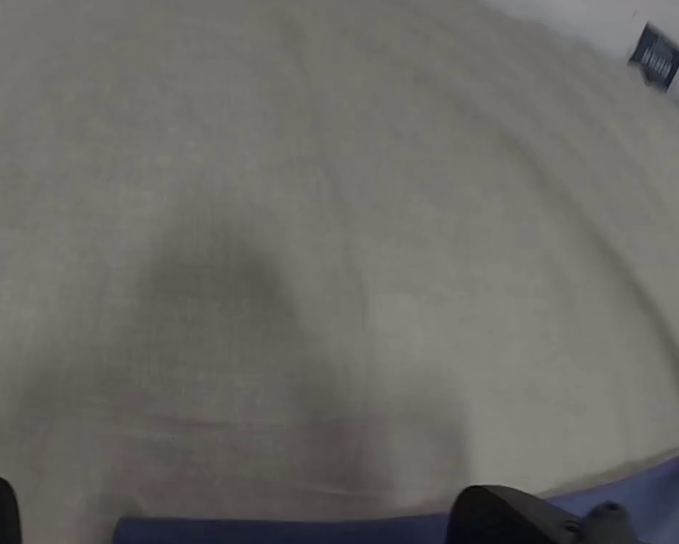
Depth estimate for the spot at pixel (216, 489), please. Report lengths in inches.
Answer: I'd estimate 3.9 inches.
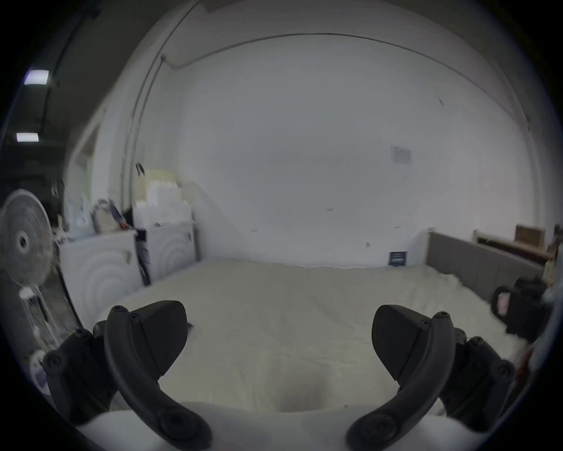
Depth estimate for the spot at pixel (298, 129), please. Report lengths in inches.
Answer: I'd estimate 50.5 inches.
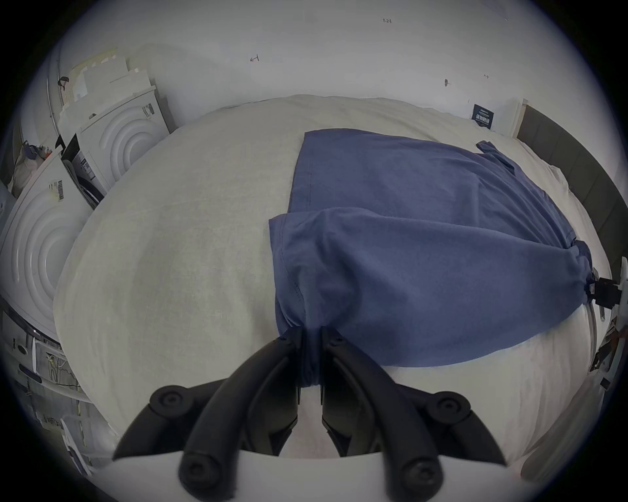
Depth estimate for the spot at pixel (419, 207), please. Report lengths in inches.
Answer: I'd estimate 7.2 inches.
